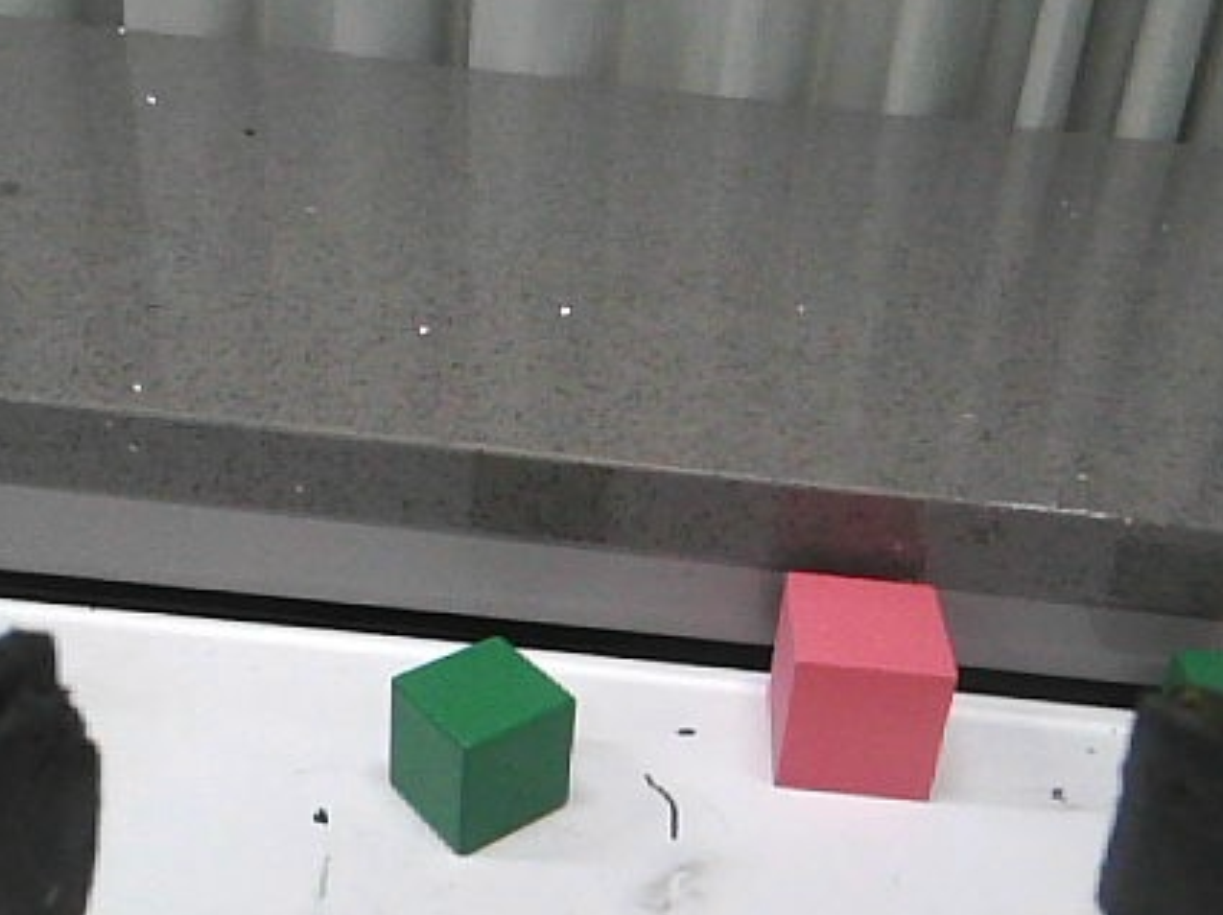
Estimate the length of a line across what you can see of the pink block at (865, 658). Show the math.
Real size ≈ 8.2 cm
Opposite edges: (851, 793), (874, 581)
Size in pixels = √((874 − 851)² + (793 − 581)²) = 213 px
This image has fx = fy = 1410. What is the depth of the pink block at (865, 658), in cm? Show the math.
Distance from the camera = focal length × real size ÷ size in pixels = 1410 × 8.2 ÷ 213 = 54.3 cm
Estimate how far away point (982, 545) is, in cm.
56.9
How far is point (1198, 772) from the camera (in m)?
0.09
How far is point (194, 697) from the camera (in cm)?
55.7
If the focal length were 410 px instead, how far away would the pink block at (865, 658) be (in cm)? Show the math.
Distance from the camera = focal length × real size ÷ size in pixels = 410 × 8.2 ÷ 213 = 15.8 cm
